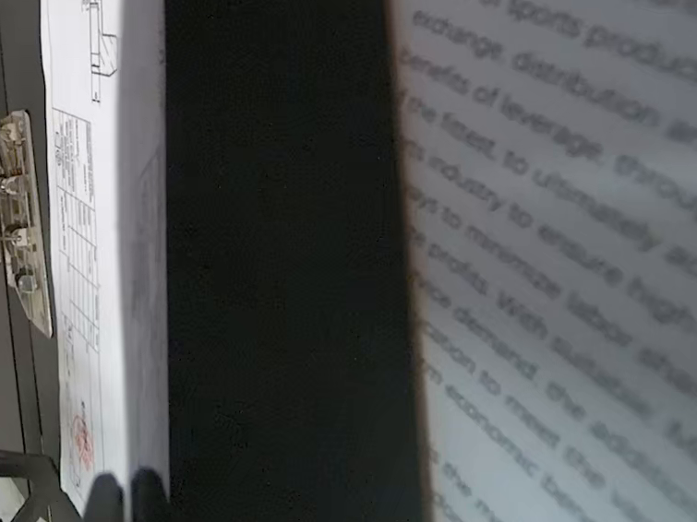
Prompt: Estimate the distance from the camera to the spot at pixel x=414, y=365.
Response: about 12.2cm

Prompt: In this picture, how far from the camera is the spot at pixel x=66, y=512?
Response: about 28.9cm

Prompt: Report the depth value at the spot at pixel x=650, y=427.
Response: about 9.8cm

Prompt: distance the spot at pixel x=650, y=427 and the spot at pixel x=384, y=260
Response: about 4.0cm

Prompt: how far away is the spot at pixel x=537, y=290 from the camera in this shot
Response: about 10.4cm

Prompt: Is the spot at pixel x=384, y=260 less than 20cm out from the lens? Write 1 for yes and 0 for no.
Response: 1

